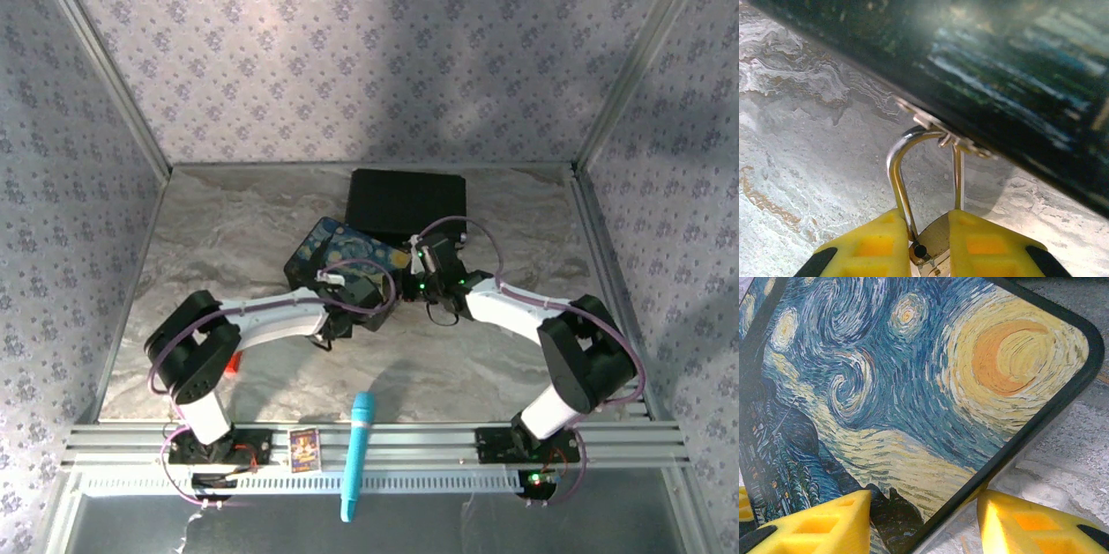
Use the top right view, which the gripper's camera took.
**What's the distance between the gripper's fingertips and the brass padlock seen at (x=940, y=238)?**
7 millimeters

